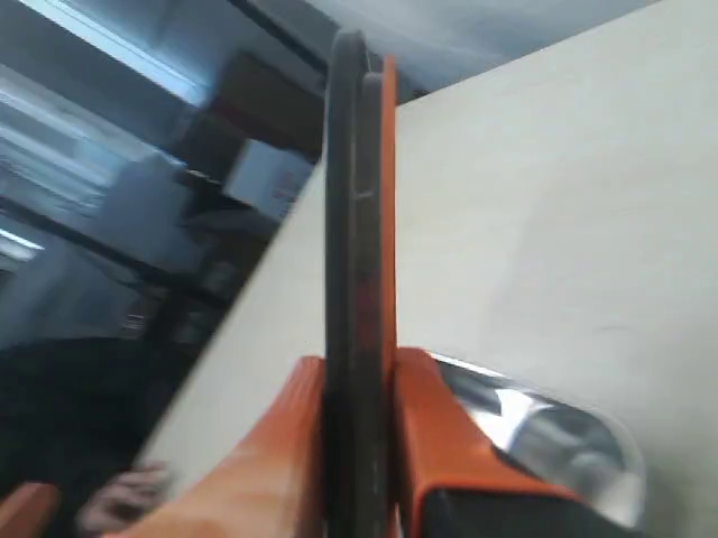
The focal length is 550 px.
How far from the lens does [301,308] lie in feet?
2.406

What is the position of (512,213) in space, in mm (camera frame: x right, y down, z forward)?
(136, -29, 486)

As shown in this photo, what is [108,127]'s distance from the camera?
7.537 feet

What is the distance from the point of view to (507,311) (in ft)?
1.403

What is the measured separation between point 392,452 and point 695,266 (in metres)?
0.304

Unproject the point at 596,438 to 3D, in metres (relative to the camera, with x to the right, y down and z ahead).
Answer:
(0.122, 0.098, 0.284)

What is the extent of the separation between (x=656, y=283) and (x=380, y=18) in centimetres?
60.6

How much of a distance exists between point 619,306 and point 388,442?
1.004 ft

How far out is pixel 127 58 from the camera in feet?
7.330

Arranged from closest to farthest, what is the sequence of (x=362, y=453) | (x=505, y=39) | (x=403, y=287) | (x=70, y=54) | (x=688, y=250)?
(x=362, y=453), (x=688, y=250), (x=403, y=287), (x=505, y=39), (x=70, y=54)

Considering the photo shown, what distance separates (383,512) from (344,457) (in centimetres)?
1.0

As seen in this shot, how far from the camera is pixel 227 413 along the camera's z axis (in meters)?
0.747

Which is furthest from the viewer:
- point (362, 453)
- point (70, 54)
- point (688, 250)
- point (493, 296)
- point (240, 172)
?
point (70, 54)

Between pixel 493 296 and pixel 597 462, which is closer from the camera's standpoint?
pixel 597 462

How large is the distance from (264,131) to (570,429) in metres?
1.327

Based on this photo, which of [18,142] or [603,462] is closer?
[603,462]

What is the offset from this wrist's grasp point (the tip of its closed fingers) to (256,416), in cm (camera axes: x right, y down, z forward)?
(-12.4, 17.3, 55.4)

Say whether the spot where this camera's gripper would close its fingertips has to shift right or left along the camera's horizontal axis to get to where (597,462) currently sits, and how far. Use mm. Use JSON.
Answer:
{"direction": "right", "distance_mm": 122}

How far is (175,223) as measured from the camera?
1533 mm

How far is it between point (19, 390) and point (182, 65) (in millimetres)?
1757

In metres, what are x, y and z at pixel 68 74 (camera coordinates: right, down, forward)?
(-1.145, -0.684, 2.218)

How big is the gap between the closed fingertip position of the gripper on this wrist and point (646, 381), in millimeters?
256

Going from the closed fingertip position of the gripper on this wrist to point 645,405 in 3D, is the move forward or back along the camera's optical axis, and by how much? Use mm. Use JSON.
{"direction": "forward", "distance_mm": 188}

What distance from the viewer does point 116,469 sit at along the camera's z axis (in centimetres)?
75.9

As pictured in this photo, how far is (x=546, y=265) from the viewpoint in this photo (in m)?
0.421

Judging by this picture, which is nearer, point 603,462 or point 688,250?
point 603,462

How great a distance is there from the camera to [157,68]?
2.274m
